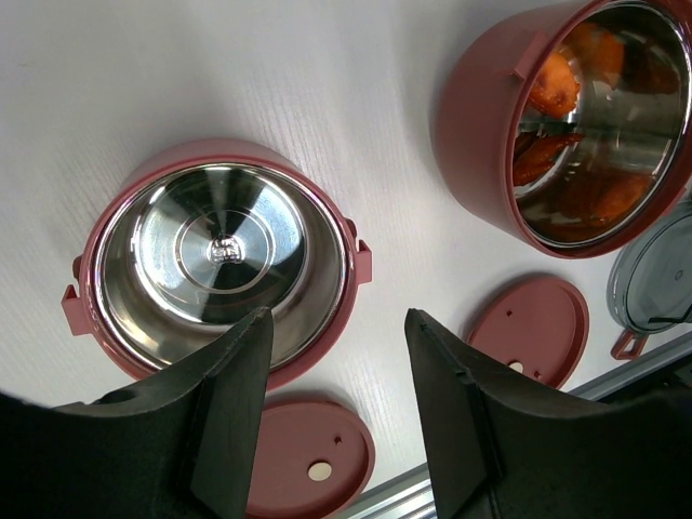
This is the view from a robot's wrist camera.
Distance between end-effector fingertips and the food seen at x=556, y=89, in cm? about 24.3 cm
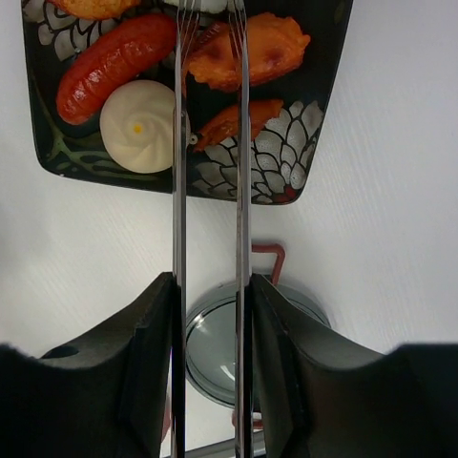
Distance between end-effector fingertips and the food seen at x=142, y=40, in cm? about 15.5 cm
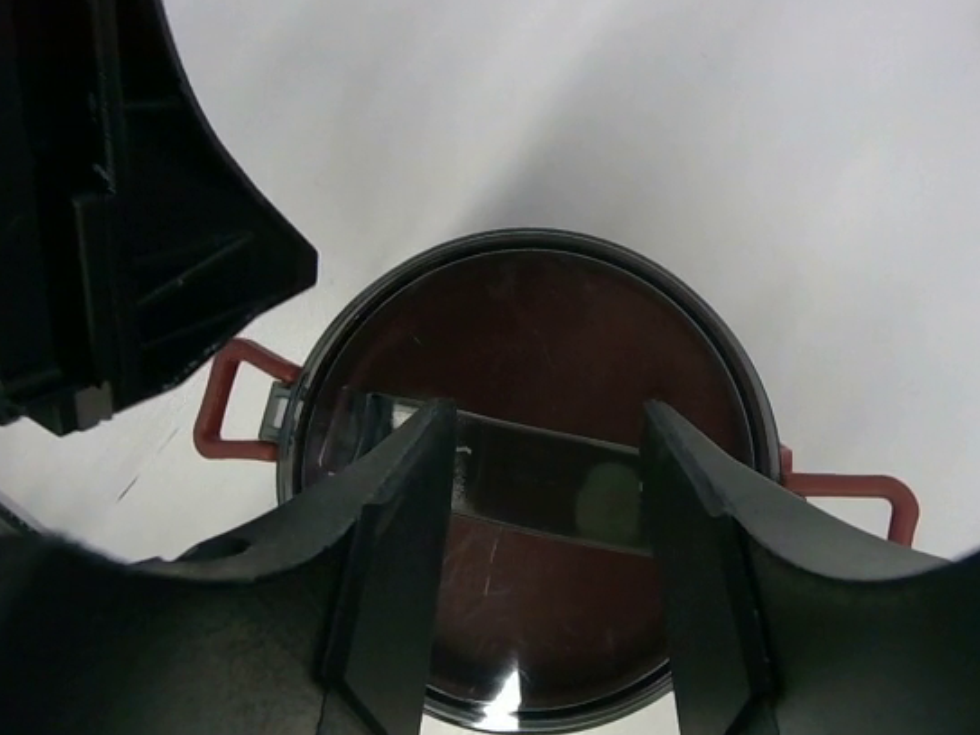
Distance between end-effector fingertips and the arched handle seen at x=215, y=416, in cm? about 13.2 cm
